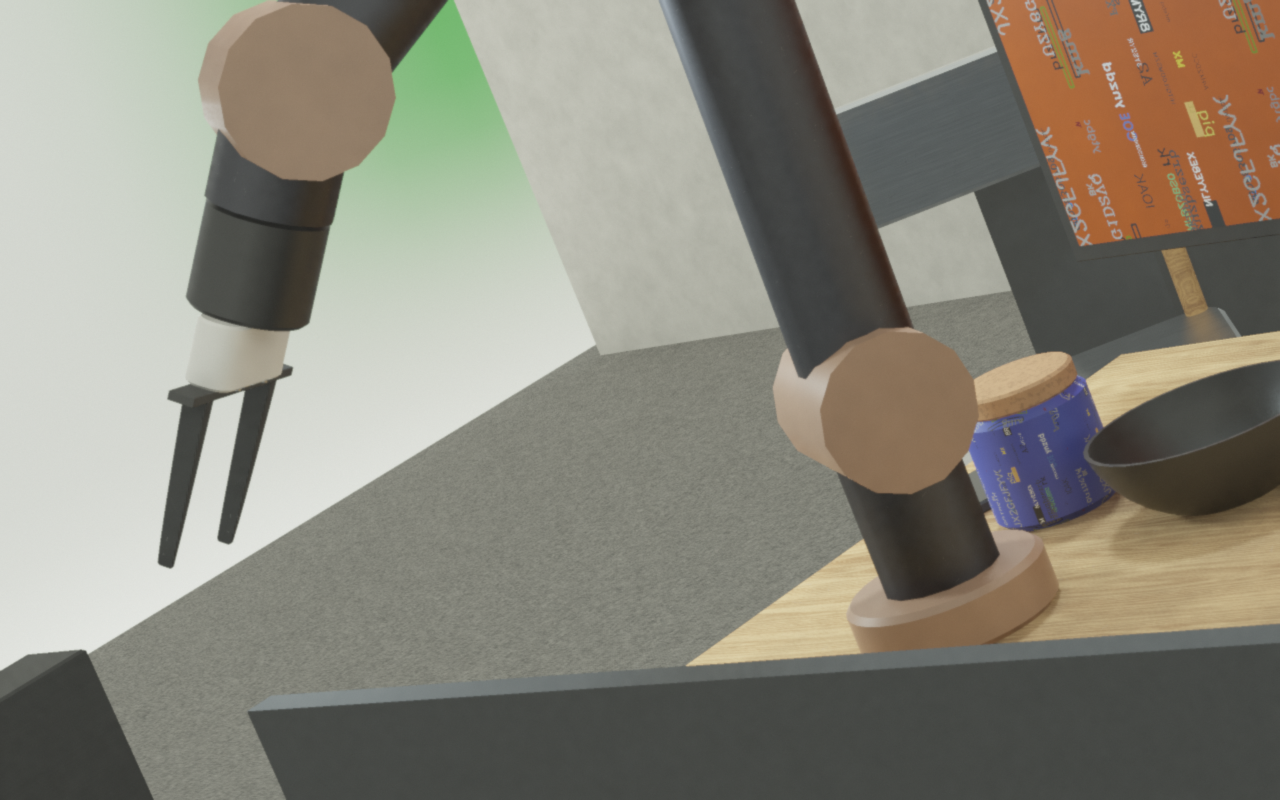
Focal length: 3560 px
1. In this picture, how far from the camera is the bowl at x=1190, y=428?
approx. 7 feet
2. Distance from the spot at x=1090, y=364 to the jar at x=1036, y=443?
approx. 7 feet
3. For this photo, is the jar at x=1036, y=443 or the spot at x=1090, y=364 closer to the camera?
the jar at x=1036, y=443
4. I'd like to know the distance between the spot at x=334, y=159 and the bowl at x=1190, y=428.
approx. 2 feet
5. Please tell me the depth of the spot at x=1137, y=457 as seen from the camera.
approx. 7 feet
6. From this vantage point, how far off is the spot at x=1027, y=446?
approx. 7 feet
